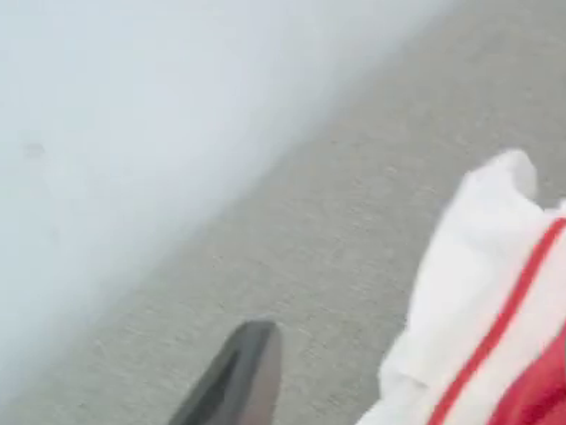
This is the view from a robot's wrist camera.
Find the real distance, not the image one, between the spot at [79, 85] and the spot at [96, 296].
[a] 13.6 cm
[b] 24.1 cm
a

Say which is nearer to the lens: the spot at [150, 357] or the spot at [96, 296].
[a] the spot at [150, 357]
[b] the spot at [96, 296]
a

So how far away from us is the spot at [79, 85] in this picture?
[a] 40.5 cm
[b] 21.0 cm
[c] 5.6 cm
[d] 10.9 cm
a

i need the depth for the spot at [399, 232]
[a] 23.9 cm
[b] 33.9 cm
b

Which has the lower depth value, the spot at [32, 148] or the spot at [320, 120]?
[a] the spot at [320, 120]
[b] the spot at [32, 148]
b

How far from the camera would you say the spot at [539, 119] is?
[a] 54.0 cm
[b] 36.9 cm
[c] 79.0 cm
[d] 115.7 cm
b

